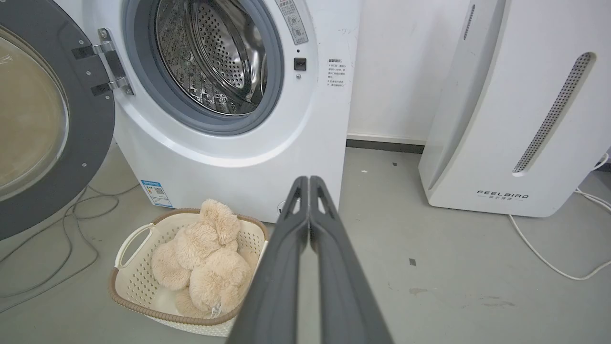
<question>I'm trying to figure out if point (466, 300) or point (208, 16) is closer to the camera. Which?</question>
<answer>Point (466, 300).</answer>
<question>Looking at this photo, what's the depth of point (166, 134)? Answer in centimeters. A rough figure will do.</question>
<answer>59 cm.</answer>
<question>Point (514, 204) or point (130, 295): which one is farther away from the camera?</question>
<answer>Point (514, 204).</answer>
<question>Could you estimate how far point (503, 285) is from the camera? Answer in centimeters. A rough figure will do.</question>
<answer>57 cm.</answer>
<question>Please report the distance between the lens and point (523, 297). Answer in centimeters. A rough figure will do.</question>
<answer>54 cm.</answer>
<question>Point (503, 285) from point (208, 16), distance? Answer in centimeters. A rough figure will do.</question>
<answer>110 cm.</answer>
